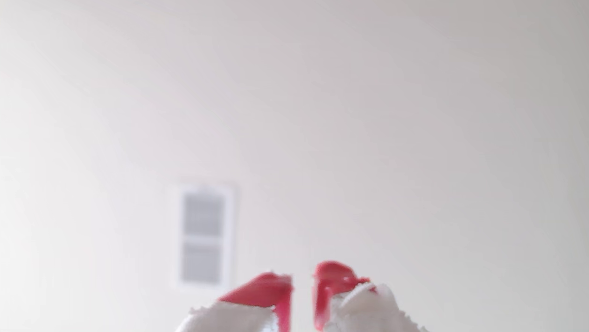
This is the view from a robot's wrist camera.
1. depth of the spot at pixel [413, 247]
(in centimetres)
169.3 centimetres, roughly.
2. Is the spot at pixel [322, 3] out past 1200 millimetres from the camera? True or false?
true
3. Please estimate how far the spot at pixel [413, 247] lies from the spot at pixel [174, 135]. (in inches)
Roughly 30.7 inches.
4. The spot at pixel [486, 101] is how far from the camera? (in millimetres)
About 1654 millimetres from the camera.
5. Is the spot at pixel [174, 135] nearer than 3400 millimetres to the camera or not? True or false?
true
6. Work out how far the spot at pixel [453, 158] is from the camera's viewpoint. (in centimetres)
Approximately 167.0 centimetres.
